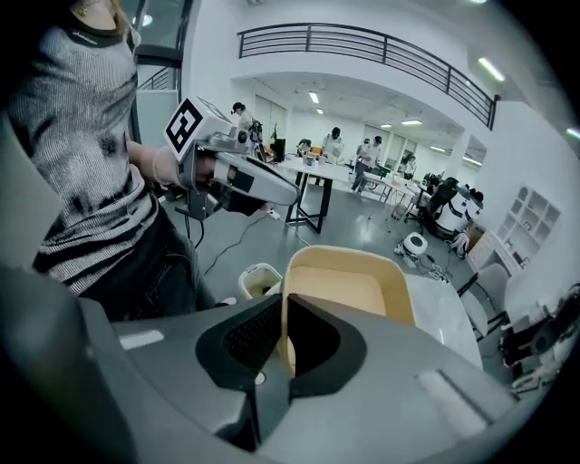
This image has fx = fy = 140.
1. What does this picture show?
It shows a wide-angle view from a gripper holding the edge of a tan container in a bright, open workspace, with a person holding another handheld device nearby.
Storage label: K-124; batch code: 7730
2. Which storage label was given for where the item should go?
K-124
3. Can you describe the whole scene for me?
A fisheye camera looks out over a gripper in a large indoor room with white walls, a grey floor and a railing up above. Someone in a grey patterned top stands close by on the left, and several other people are around tables in the background. Chairs, shelves and assorted equipment sit along the right side.
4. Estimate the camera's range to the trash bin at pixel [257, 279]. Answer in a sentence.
The trash bin at pixel [257, 279] appears at a camera distance of 3 feet.
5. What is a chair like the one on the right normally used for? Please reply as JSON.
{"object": "chair", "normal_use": "sitting on"}
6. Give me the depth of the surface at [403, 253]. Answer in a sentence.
The depth of the surface at [403, 253] is 5 feet.
